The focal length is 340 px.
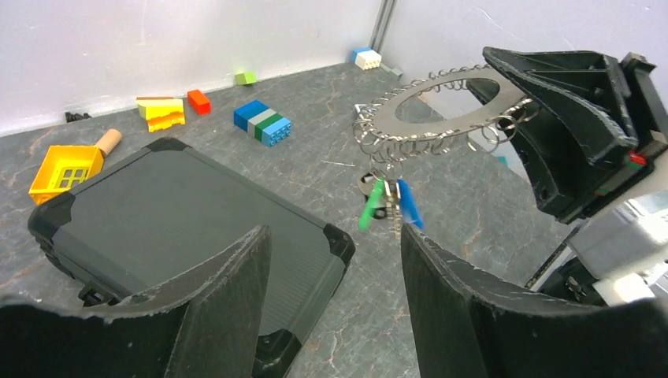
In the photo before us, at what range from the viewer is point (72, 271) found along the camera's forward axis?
0.394 m

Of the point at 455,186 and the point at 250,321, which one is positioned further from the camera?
the point at 455,186

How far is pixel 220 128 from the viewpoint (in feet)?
2.225

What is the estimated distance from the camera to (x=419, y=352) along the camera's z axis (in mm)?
116

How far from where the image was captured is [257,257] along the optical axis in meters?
0.122

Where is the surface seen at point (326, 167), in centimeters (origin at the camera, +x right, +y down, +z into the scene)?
(-2.5, -4.5, 67.0)

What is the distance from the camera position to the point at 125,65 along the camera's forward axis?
2.071 ft

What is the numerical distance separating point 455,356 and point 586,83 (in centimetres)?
22.9

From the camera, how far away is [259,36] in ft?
2.520

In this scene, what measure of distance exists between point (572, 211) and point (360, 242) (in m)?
0.379

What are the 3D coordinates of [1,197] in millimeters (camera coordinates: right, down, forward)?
(-484, 10, 485)

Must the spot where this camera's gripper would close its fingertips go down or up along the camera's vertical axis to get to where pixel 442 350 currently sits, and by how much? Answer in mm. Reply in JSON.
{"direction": "down", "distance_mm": 24}

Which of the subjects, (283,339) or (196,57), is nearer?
(283,339)

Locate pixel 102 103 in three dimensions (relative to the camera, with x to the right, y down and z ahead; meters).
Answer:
(-0.454, -0.166, 0.646)

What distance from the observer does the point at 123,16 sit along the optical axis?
57.6cm

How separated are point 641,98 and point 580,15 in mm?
580

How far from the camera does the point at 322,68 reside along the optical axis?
0.923 m

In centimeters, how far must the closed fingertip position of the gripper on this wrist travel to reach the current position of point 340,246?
29.0

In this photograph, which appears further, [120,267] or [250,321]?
[120,267]

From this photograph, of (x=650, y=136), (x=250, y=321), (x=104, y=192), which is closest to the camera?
(x=250, y=321)

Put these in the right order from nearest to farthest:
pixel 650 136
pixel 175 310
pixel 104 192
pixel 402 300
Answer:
pixel 175 310 < pixel 650 136 < pixel 104 192 < pixel 402 300

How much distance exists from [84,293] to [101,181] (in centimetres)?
13.2

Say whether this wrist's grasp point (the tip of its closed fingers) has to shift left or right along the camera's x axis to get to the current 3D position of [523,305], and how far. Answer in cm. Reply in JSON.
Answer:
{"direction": "right", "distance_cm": 3.8}

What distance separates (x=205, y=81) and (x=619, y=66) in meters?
0.737

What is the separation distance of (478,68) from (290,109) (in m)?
0.541

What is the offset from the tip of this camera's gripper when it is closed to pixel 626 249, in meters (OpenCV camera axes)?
(0.134, 0.009, 0.005)

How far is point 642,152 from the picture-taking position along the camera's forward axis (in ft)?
0.596
